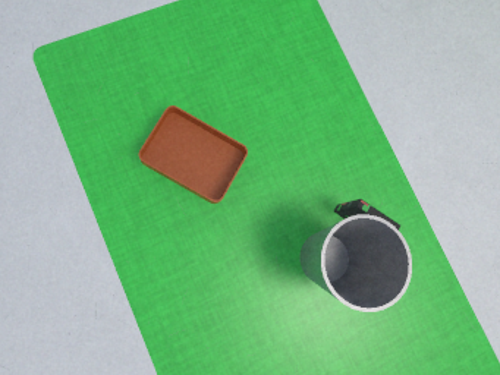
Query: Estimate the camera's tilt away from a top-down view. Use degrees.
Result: 12°
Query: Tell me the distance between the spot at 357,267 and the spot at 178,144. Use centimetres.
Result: 21.6 cm
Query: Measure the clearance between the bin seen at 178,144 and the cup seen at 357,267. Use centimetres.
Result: 9.2 cm
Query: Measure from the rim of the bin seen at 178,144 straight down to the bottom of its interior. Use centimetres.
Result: 1.9 cm
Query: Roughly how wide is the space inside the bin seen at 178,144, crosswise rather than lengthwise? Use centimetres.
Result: 6.2 cm
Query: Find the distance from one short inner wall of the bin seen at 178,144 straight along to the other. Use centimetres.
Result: 9.0 cm
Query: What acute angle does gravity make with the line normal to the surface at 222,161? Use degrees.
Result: 0°
